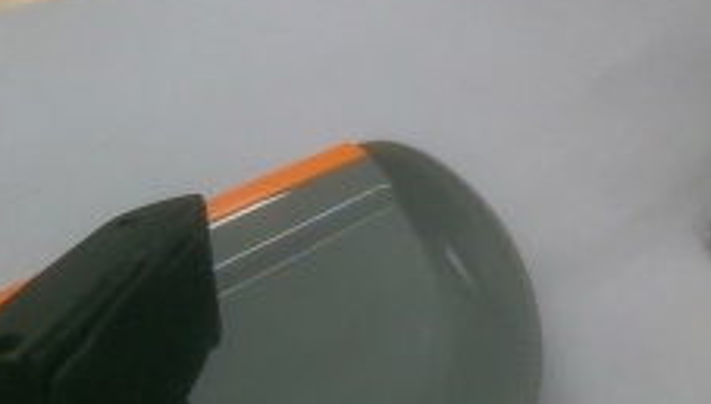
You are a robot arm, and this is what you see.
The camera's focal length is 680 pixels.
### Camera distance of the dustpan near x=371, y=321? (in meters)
0.208 m.

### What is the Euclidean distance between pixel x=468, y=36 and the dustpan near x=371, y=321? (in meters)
Roughly 0.178 m in a straight line.

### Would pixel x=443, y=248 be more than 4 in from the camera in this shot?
Yes.

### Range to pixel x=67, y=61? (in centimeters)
It's 32.0 cm away.

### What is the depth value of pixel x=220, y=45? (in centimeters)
I'd estimate 32.8 cm.

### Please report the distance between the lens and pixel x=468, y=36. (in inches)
That's 13.0 in.

